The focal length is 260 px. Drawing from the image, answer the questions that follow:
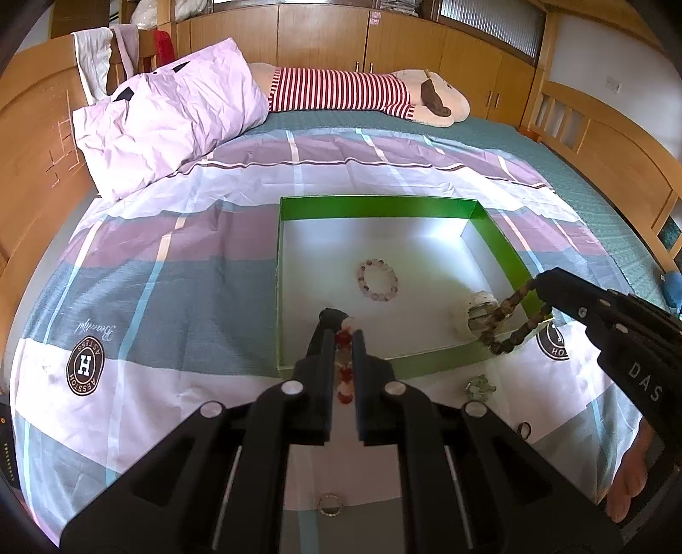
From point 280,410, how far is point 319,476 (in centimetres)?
17.3

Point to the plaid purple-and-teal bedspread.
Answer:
(179,239)

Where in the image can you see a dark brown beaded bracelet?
(510, 322)

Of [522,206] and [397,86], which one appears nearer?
[522,206]

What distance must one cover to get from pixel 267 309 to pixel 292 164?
1.138ft

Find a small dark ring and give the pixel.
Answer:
(523, 429)

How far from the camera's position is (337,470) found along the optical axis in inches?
6.96

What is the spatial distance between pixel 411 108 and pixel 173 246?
89.2cm

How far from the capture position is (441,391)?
22.9 centimetres

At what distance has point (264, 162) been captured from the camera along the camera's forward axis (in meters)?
0.51

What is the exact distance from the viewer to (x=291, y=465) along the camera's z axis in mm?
176

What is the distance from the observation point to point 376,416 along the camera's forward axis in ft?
0.22

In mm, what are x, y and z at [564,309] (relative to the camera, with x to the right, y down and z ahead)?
(125, 22, 106)

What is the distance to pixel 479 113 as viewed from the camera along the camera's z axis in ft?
3.70

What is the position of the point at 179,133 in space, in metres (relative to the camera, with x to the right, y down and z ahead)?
(-0.356, -0.304, 0.439)

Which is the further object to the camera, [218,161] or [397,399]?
[218,161]

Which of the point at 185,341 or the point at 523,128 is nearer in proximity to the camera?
the point at 185,341

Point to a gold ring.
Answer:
(329, 504)

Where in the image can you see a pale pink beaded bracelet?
(377, 281)

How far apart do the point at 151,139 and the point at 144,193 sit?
4.91 inches

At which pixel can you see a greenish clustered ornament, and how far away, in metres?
[481,387], 0.226 metres

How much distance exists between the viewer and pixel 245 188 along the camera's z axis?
43.6 centimetres

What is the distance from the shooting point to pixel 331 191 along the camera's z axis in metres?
0.45
